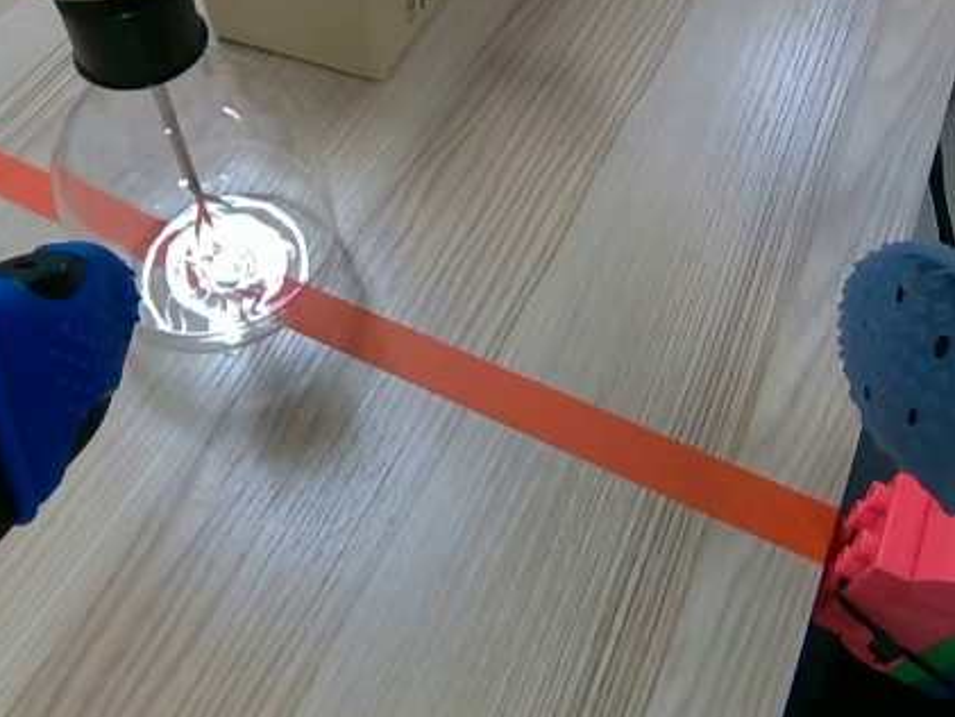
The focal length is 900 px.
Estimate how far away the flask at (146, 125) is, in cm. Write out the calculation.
Real size ~ 7.4 cm
Endpoints: (53, 172), (254, 72)
Size in the image = sqrt((254 - 53)**2 + (172 - 72)**2) = 225 px
Distance from the camera = focal length * real size / size in the image = 900 * 7.4 / 225 = 29.6 cm
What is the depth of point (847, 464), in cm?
29.2
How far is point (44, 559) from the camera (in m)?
0.294
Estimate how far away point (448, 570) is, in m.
0.282
